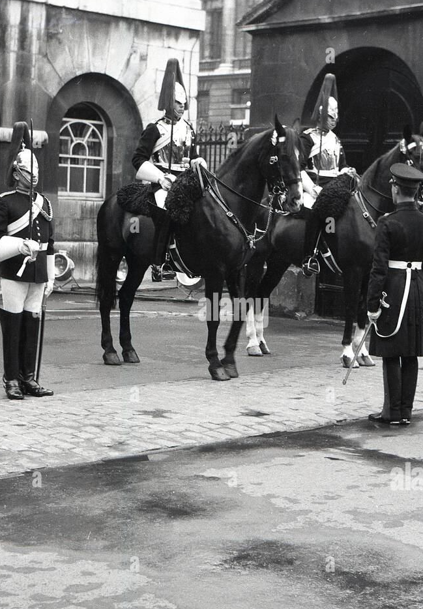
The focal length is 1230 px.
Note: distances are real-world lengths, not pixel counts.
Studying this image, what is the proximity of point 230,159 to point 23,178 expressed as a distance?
2664 millimetres

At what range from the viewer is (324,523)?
6603 millimetres

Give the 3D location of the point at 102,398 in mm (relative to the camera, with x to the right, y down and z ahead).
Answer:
(-907, 780, 10186)

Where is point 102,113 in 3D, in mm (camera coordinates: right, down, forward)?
(-1951, -3409, 22086)

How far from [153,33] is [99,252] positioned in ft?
36.6

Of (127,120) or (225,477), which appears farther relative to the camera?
(127,120)

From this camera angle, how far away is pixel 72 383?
1101 centimetres

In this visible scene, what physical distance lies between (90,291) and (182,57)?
537cm

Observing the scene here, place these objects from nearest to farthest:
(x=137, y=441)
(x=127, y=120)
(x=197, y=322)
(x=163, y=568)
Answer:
(x=163, y=568)
(x=137, y=441)
(x=197, y=322)
(x=127, y=120)

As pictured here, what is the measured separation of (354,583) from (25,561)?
1.55 metres

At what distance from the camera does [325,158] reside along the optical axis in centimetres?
1368

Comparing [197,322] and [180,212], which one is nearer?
[180,212]

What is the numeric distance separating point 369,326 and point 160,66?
45.5 ft

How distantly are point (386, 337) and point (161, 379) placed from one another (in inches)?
104

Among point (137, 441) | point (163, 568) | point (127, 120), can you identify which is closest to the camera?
point (163, 568)

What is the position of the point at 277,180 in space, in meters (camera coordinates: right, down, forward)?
(0.63, -1.17, 11.64)

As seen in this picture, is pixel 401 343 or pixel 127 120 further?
pixel 127 120

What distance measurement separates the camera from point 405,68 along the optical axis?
17.2 meters

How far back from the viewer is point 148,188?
38.9 feet

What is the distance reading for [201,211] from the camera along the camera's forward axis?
11.5 meters

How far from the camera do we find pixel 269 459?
8.30 m

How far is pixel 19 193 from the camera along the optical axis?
10.00m

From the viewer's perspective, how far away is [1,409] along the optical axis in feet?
31.4
